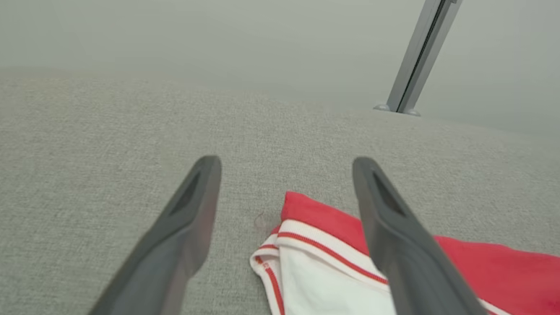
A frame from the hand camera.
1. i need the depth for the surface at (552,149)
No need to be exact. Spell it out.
Forty-two centimetres.
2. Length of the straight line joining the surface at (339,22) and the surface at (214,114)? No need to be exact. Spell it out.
Forty centimetres.
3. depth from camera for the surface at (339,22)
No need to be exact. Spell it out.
Sixty-six centimetres.
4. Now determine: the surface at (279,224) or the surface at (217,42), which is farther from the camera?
The surface at (217,42).
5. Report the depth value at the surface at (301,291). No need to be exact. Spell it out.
Twenty centimetres.
